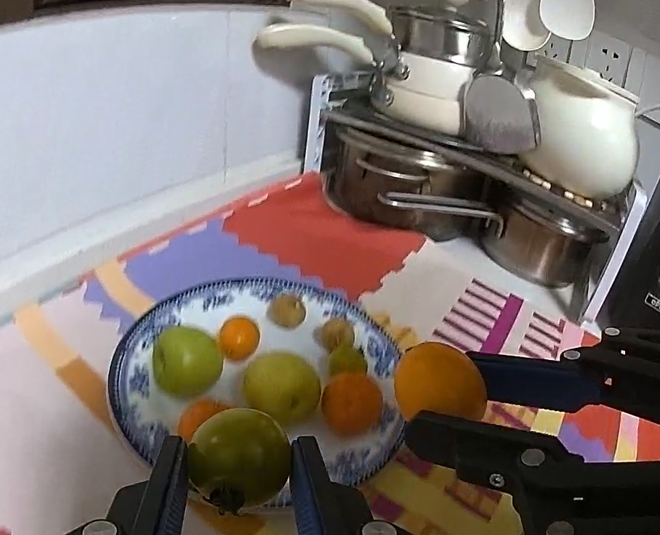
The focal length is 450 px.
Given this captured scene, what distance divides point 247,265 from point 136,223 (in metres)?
0.117

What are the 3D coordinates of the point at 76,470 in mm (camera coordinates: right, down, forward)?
(-154, 124, 222)

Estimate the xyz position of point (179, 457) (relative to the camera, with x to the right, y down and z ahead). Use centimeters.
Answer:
(-3.7, 4.7, 10.0)

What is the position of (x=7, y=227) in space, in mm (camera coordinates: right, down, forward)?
(-258, -43, 295)

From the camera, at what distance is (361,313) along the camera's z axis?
0.384m

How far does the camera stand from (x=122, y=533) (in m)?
0.066

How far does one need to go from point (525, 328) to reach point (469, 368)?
32.5 centimetres

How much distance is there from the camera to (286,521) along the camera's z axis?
22.6 centimetres

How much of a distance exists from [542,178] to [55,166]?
471mm

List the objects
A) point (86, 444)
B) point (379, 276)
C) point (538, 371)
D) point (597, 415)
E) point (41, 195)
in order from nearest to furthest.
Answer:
point (538, 371)
point (86, 444)
point (41, 195)
point (597, 415)
point (379, 276)

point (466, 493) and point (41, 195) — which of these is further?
point (41, 195)

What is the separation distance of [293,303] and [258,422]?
249 mm

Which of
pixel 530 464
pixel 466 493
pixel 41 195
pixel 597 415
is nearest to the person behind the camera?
pixel 530 464

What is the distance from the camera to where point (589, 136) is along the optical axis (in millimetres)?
376

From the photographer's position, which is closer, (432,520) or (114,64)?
(432,520)

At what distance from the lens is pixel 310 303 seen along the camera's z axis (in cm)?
38.8

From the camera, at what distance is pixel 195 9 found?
0.374m

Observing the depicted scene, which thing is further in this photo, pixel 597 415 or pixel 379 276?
pixel 379 276

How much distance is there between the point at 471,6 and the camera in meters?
0.465

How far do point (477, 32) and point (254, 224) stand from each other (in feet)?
1.156

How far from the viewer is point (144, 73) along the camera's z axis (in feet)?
1.158

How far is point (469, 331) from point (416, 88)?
271mm

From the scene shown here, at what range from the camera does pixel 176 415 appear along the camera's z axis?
270 millimetres
